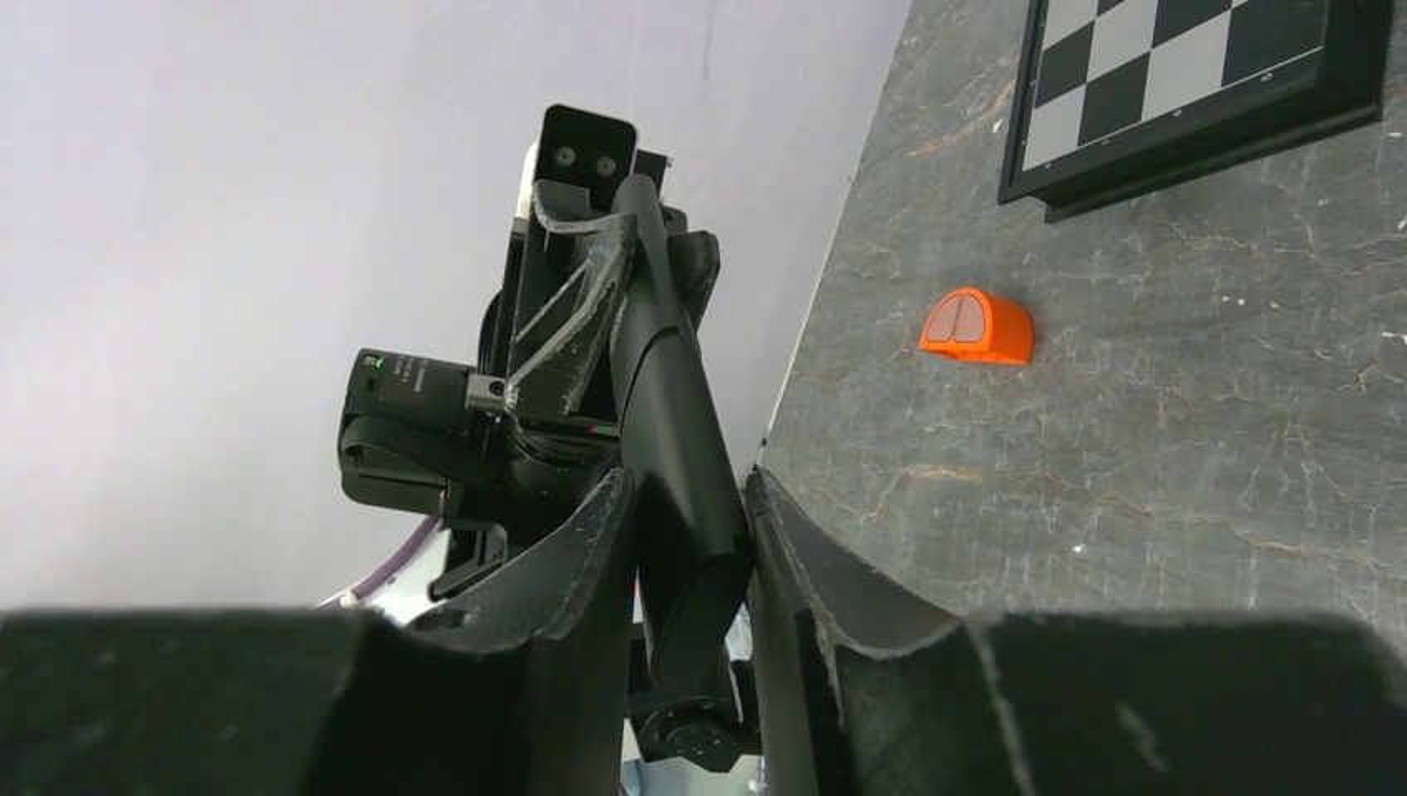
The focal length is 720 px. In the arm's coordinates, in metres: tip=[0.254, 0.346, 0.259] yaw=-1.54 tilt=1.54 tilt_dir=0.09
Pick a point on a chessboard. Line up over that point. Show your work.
Chessboard: pixel (1170, 87)
Going straight down, the gripper lands at: (1392, 633)
Error right in the image ~ 0.047 m (as if seen from straight overhead; perspective puts the point's pixel left of the landing spot)
Error up in the image ~ 0.221 m
Image right, in the arm's axes = (cos(yaw), sin(yaw)) = (cos(-1.54), sin(-1.54)) = (0.031, -1.000)
Image up, in the arm's axes = (-sin(yaw), cos(yaw)) = (1.000, 0.031)
Move = error right * image right + error up * image up = 0.047 * (0.031, -1.000) + 0.221 * (1.000, 0.031) = (0.222, -0.040) m
New position = tip + move = (0.254, 0.346) + (0.222, -0.040) = (0.476, 0.306) m
Distance to move = sqrt(0.222**2 + (-0.040)**2) = 0.226 m
Lined up to begin with (within 0.02 m)? 0.226 >= 0.02, so no
